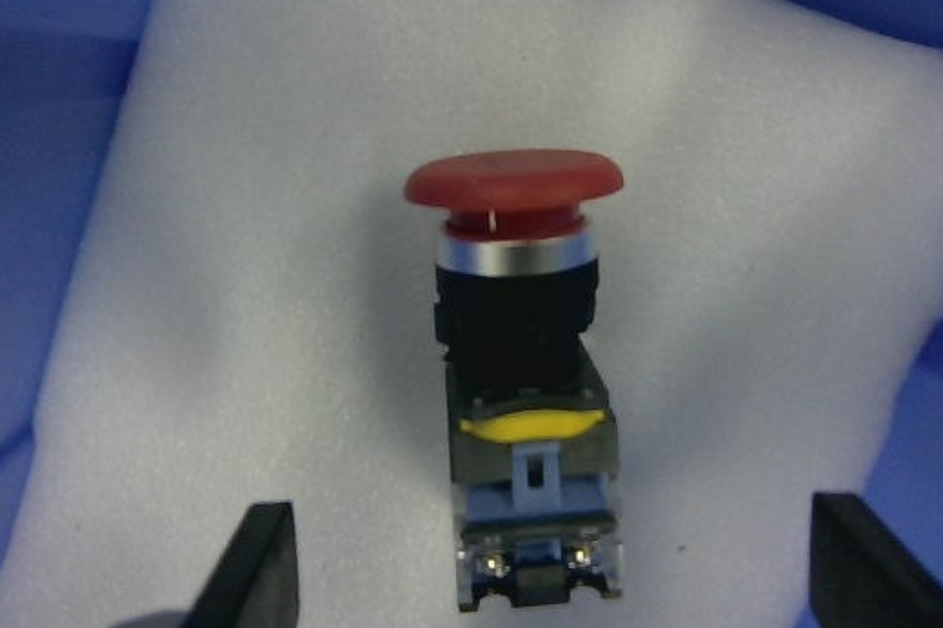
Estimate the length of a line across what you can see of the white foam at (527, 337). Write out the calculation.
Real size ≈ 17.4 cm
Edge pixels: (96, 208), (878, 442)
Size in pixels = √((878 − 96)² + (442 − 208)²) = 816 px
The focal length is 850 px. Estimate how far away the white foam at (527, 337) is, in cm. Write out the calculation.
Depth = focal length × real size / size in pixels = 850 × 17.4 / 816 = 18.1 cm
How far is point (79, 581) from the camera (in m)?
0.183
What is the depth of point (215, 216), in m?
0.172
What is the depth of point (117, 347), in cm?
17.5
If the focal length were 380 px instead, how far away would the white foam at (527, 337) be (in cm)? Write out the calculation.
Depth = focal length × real size / size in pixels = 380 × 17.4 / 816 = 8.1 cm
